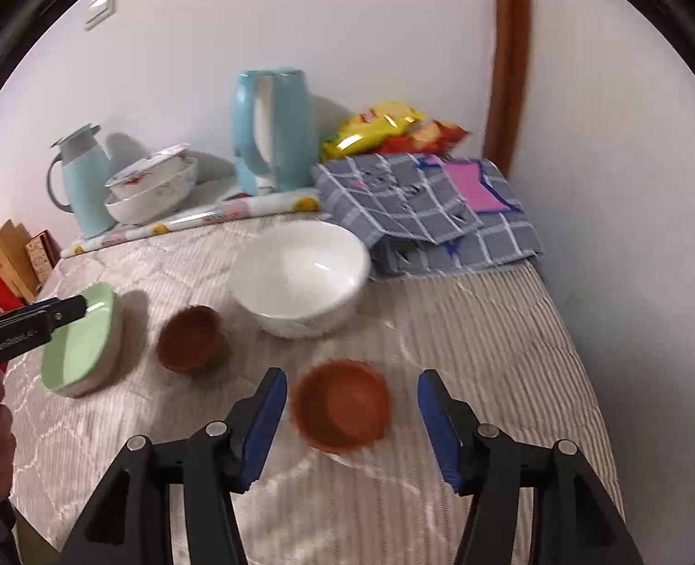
viewer distance to point (373, 485):
6.5 inches
distance from camera to point (135, 424):
7.4 inches
excess range of point (400, 173) relative to point (354, 251):
3.5 inches
camera-to-point (195, 179) distance:
17.4 inches
point (449, 474) z distance from camera:
2.5 inches
point (354, 251) / point (400, 173) distance:
6.2 inches
point (176, 305) z-depth:
11.5 inches
